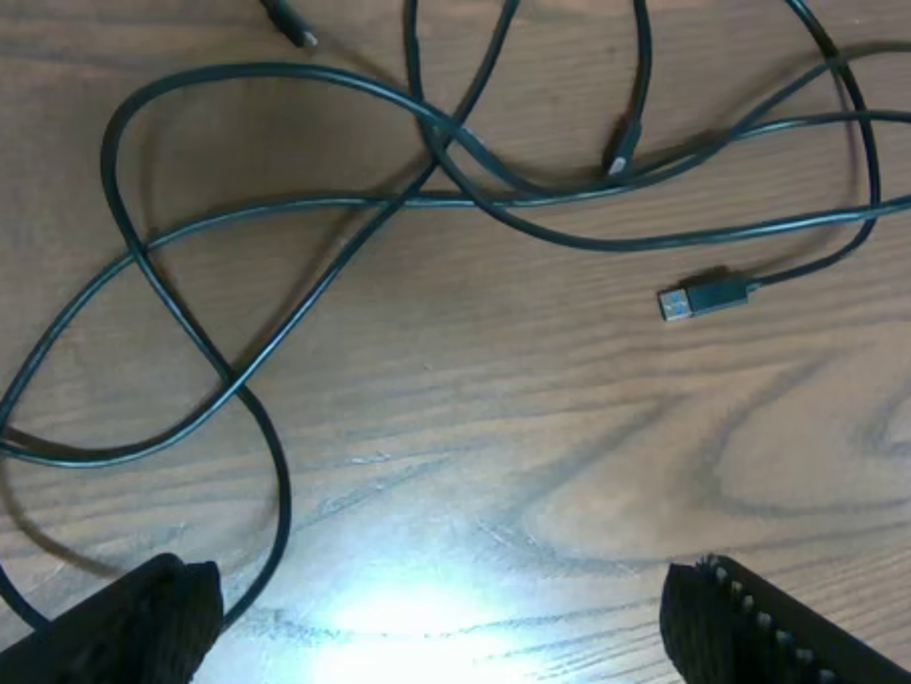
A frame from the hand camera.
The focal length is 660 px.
1. How far to the side of the end effector does the loose plug at (702, 298) lie?
right by 0.118 meters
2. How much reach is still needed along the approach axis to get level with the loose plug at (702, 298)?
around 0.211 meters
